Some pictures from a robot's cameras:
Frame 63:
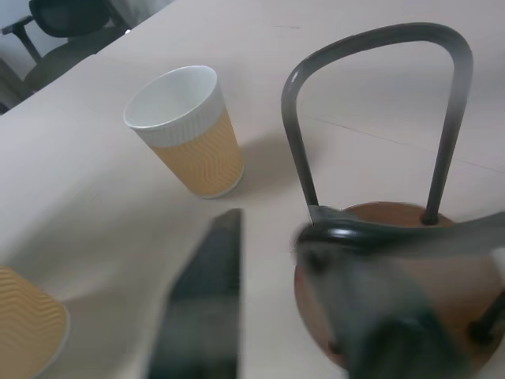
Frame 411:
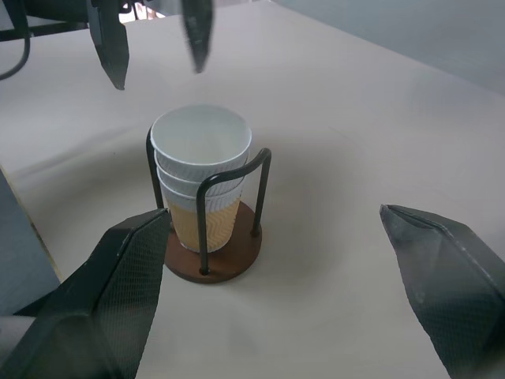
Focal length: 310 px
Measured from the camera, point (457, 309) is 6.7 cm away.
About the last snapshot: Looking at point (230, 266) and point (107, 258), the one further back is point (230, 266).
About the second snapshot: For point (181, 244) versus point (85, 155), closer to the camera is point (181, 244).
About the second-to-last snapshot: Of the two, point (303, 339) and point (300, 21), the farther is point (300, 21).
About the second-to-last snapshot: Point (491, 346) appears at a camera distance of 14.5 cm.
